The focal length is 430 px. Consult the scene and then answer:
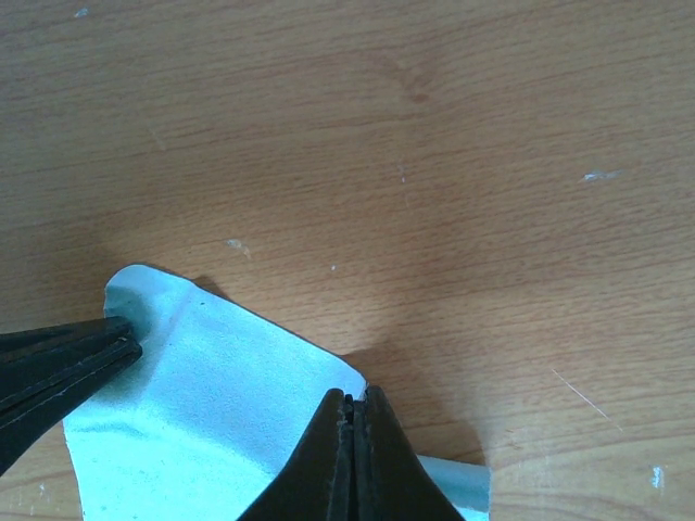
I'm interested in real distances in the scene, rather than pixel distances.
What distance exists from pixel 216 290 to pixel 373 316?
5.0 cm

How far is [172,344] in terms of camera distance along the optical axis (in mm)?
134

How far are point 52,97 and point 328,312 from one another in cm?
11.0

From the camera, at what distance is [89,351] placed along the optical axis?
0.389ft

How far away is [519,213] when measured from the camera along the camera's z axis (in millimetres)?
118

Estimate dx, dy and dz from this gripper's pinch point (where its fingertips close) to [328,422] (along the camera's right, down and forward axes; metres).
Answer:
(-0.005, -0.004, -0.021)

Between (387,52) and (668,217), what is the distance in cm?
8.8

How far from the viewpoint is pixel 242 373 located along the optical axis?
134 millimetres

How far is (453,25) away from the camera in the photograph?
114 millimetres

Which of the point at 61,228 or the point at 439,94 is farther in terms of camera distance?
the point at 61,228

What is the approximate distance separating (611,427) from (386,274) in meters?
0.079

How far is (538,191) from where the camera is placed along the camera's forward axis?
0.116 m

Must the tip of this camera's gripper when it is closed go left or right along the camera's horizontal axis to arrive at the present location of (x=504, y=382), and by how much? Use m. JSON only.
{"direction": "right", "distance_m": 0.045}

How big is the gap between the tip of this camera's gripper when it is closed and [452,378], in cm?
4.3

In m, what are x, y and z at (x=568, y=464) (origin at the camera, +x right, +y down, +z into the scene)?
(0.066, 0.061, 0.125)

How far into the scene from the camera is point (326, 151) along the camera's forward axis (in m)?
0.123

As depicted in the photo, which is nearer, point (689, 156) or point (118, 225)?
point (689, 156)

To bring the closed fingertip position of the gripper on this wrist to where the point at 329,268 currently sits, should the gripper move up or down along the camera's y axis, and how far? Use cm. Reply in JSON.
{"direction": "up", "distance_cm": 3.0}

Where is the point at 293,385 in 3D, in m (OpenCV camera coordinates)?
(-0.017, 0.040, 0.133)

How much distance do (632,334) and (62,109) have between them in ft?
0.604

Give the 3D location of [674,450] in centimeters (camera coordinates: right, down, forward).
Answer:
(9.4, 5.5, 12.0)

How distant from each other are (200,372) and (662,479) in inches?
5.55

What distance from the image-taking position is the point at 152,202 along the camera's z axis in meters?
0.133

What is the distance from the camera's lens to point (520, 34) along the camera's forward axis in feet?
0.366
